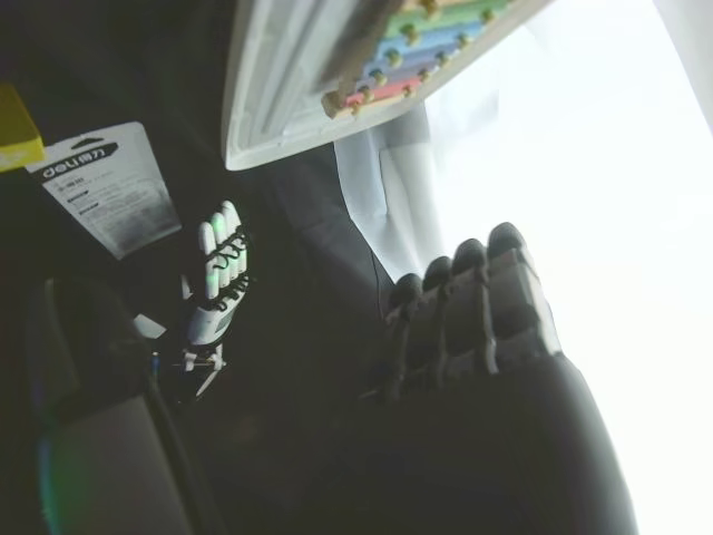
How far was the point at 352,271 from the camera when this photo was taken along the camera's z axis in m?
0.77
